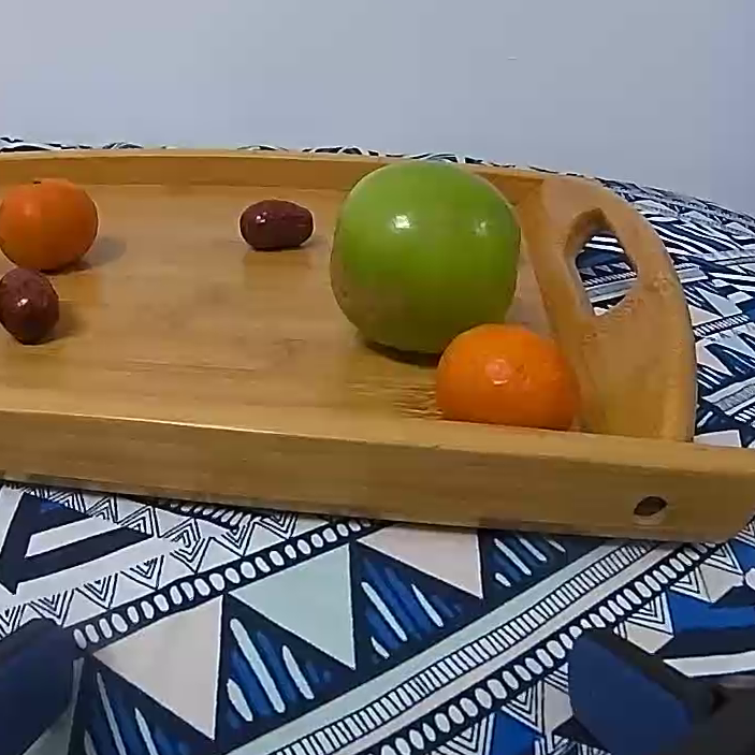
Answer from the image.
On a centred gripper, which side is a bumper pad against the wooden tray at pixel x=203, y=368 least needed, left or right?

right

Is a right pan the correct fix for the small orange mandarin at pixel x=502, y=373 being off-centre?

yes

